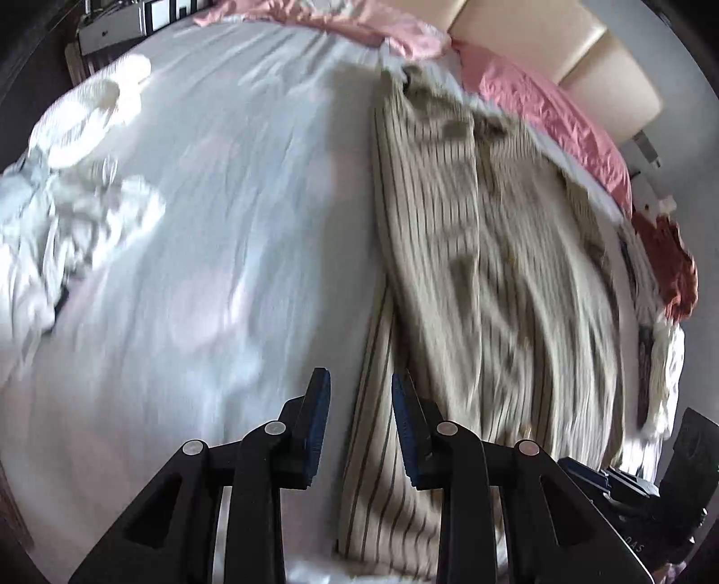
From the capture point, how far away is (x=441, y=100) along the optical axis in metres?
0.328

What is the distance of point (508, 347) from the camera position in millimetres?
253

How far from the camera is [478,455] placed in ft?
0.218

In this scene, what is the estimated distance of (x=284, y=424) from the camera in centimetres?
8.2

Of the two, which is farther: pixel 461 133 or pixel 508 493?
pixel 461 133

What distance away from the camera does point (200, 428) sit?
167mm

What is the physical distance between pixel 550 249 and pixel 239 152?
1.330ft

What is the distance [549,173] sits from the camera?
412 mm

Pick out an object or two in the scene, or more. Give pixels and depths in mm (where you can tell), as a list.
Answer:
- cream headboard (562, 40)
- pink cover (552, 112): 481 mm
- white sheet (233, 216): 223 mm

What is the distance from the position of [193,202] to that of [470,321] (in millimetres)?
281

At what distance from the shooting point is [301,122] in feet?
0.916

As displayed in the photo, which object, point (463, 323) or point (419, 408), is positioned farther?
point (463, 323)

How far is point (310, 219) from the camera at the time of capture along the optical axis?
241 millimetres

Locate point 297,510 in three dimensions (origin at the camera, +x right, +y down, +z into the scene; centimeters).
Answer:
(-4.5, 15.0, 16.5)

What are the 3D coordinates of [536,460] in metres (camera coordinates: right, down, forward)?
(0.053, 0.045, 0.061)

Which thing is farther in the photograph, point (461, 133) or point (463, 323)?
point (461, 133)

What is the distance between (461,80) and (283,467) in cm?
76.7

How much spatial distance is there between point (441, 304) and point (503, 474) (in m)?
0.182
